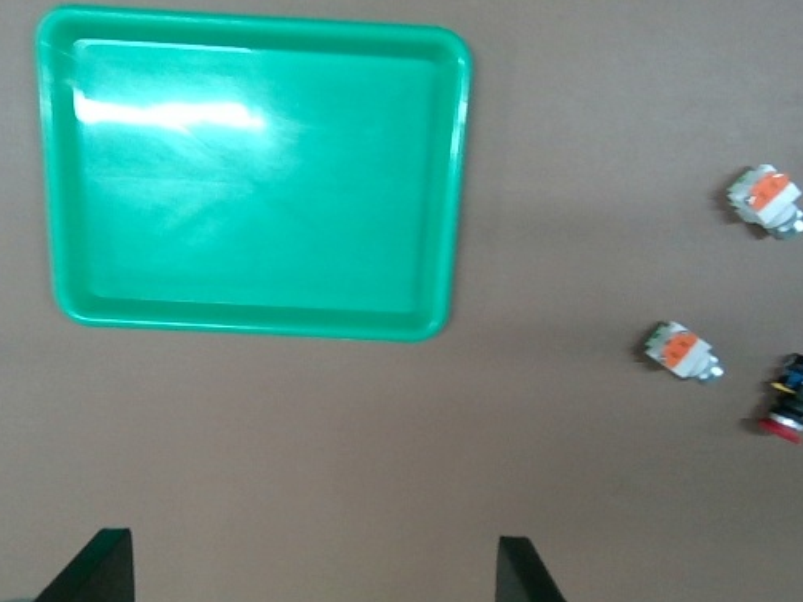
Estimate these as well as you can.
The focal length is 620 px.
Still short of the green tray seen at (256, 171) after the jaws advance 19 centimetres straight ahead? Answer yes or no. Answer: yes
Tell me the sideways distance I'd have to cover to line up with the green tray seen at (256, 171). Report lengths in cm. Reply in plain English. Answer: Lining my fingers up with the green tray seen at (256, 171) takes a sideways move of 7.4 centimetres to the left.
